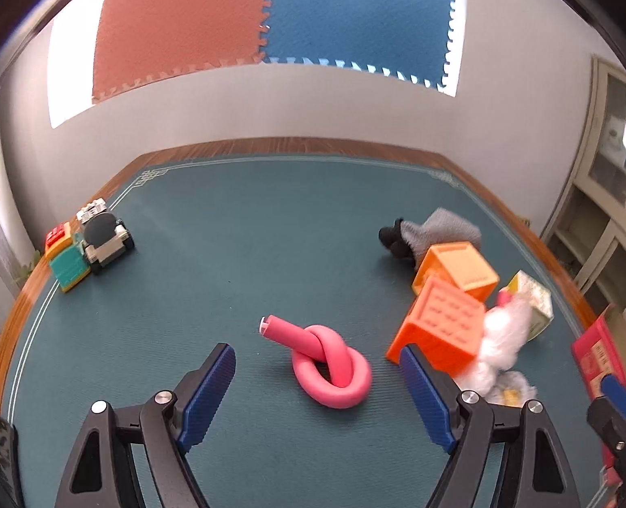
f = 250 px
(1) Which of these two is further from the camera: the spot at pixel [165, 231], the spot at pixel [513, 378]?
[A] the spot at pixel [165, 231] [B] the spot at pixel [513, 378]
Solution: [A]
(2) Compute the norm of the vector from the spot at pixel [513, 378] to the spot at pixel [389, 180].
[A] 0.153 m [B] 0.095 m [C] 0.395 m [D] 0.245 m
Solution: [C]
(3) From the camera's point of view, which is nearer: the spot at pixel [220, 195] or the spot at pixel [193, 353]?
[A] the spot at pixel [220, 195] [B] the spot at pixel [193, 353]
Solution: [B]
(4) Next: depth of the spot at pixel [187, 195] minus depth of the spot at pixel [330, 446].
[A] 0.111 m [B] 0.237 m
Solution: [B]
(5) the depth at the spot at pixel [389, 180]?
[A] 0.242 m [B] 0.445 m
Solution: [B]
